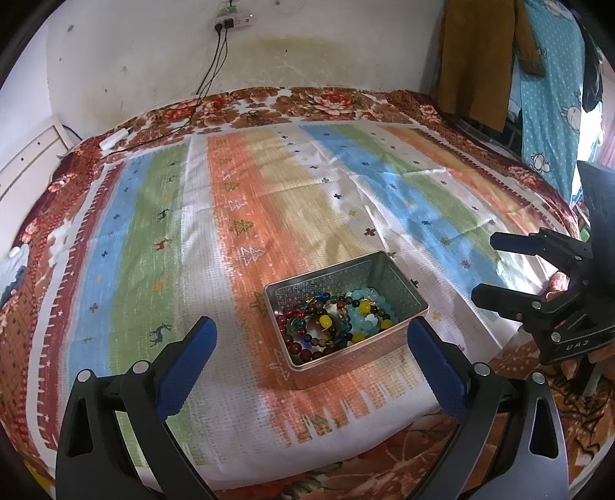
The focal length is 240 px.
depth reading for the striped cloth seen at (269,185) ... 46.3 centimetres
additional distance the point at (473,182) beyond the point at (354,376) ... 36.1 centimetres
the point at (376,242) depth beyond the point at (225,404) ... 16.9 centimetres
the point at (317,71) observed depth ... 90.2 centimetres
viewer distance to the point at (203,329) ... 9.6 centimetres
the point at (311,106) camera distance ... 86.9 centimetres
